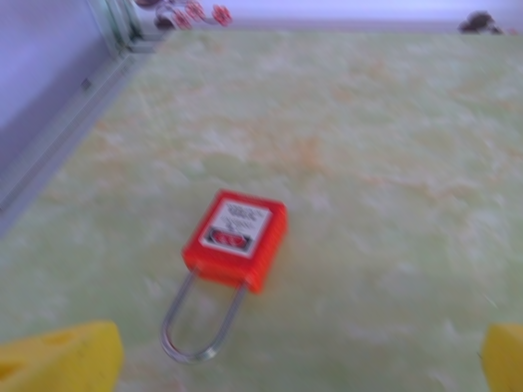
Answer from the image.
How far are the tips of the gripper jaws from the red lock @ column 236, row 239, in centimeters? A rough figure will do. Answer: ~9 cm.
